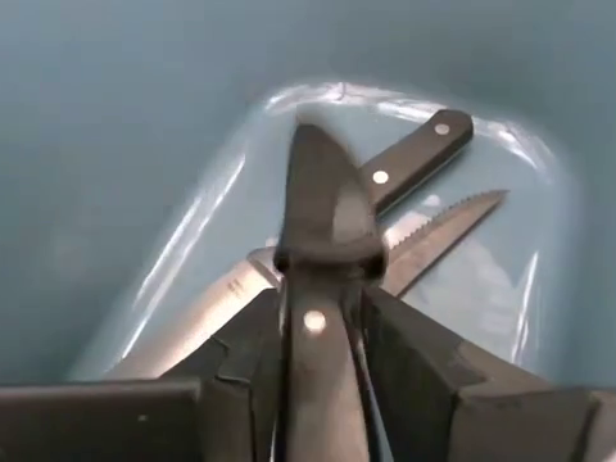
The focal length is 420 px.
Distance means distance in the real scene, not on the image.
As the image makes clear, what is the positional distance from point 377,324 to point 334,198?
4.3 cm

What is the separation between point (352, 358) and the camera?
0.296ft

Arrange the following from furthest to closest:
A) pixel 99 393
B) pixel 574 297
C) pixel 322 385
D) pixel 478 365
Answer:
pixel 574 297, pixel 322 385, pixel 478 365, pixel 99 393

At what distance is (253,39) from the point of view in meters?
0.20

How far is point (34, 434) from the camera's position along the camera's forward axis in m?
0.03

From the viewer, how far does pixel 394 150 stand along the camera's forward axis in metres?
0.17

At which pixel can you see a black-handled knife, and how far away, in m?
(318, 207), 0.118 m

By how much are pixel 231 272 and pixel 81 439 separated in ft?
0.45

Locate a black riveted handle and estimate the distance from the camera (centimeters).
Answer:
[426, 143], 17.7 centimeters

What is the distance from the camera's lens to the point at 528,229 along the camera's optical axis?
0.17 m

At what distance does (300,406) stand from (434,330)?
0.03m

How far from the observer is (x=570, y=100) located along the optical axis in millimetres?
166

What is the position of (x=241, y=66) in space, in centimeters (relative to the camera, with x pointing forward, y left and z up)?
(19.9, 3.2, 7.9)

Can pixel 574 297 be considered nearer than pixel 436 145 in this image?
Yes

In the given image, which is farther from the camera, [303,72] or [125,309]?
[303,72]

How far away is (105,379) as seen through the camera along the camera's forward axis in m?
0.15

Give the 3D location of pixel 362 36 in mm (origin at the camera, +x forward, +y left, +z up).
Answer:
(202, -26, 94)

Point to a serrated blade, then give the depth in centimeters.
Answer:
(453, 218), 17.1 centimeters

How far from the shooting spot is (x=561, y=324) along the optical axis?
149mm
